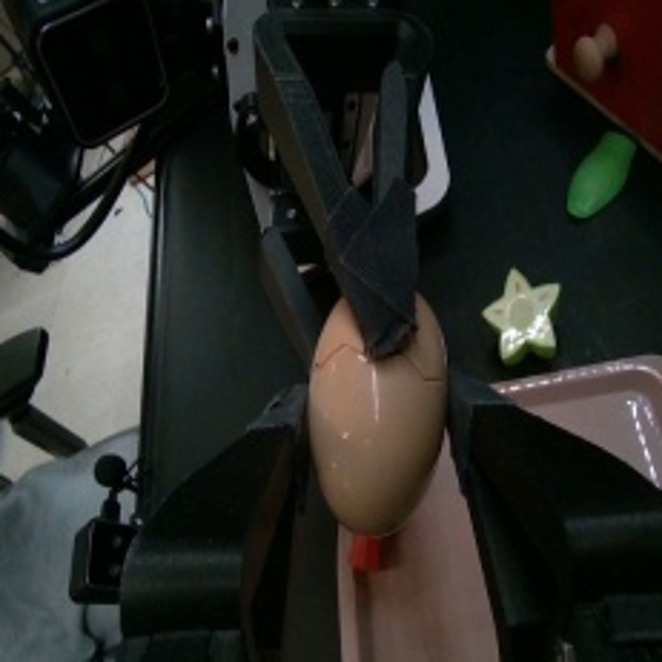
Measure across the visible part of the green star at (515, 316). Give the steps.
Real size ≈ 4.1 cm
Endpoints: (482, 314), (551, 320)
Apparent size = √((551 − 482)² + (320 − 314)²) = 69 px
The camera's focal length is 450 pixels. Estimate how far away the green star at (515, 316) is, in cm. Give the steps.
Distance = focal length × real size ÷ apparent size = 450 × 4.1 ÷ 69 = 26.7 cm
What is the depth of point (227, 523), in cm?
8.1
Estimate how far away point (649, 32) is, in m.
0.263
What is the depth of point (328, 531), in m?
0.321
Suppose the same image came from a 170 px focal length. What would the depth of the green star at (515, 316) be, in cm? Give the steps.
Distance = focal length × real size ÷ apparent size = 170 × 4.1 ÷ 69 = 10.1 cm
